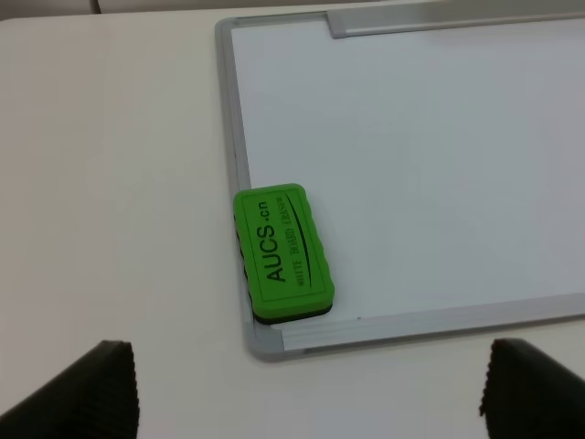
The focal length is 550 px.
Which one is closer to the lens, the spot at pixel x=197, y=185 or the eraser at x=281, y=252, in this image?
eraser at x=281, y=252
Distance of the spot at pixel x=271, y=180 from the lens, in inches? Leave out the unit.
18.8
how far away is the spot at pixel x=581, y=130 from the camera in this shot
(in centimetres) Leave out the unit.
51.8
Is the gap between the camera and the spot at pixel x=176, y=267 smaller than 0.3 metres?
No
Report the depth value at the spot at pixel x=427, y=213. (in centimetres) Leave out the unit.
45.9
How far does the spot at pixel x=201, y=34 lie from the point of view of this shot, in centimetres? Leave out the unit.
59.3
